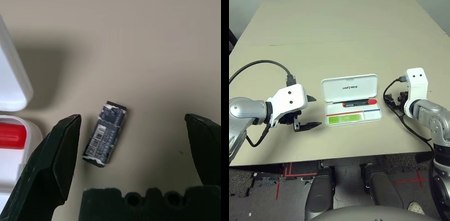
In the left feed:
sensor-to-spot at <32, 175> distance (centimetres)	7
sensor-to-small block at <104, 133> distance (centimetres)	12
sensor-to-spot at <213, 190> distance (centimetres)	6
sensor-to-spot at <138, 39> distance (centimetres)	16
